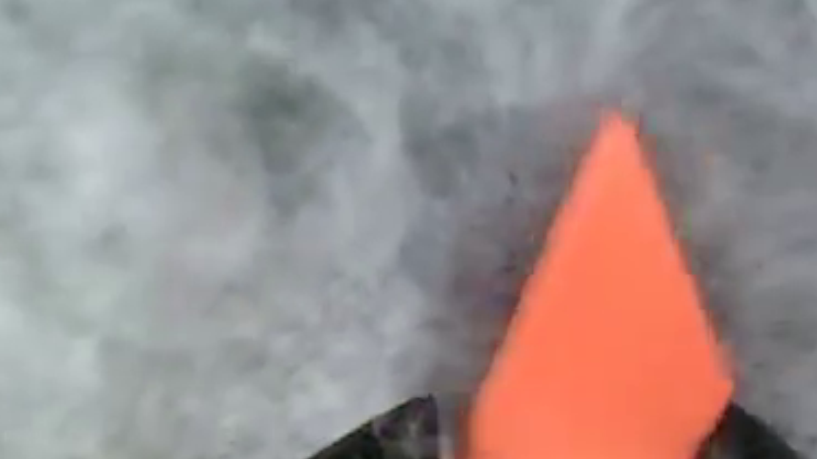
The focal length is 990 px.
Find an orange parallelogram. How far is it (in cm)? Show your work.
Position in the image: (594, 387)
Edge pixels: (497, 358), (694, 449)
Size in the image = √((694 - 497)² + (449 - 358)²) = 217 px
True size ≈ 2.4 cm
Depth = focal length · true size / size in the image = 990 · 2.4 / 217 = 10.9 cm
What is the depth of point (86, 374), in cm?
12.1
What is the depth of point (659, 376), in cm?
10.5
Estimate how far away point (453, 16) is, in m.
0.102
